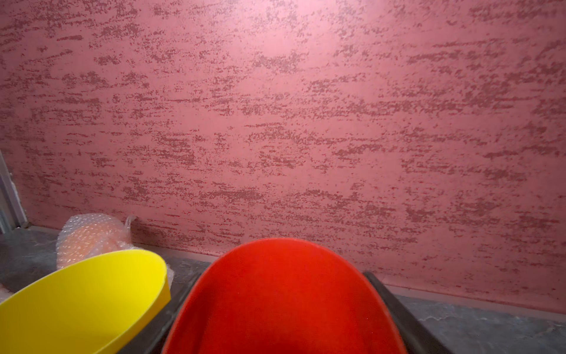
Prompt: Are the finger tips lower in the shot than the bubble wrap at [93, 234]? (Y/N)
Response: Y.

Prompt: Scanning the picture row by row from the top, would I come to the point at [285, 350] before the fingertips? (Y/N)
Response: N.

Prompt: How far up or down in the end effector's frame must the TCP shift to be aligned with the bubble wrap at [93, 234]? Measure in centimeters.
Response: You'd move 13.1cm down.

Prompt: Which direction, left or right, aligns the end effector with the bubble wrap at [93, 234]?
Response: My answer: left.

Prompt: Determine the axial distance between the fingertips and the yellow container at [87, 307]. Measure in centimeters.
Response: 1.9cm along the approach axis.

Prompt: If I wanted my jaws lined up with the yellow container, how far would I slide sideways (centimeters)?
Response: 13.2cm left to line up with the yellow container.

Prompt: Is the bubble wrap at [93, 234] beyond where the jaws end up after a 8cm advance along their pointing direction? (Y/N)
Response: Y

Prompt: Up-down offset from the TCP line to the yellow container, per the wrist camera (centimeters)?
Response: Just 4.9cm down.

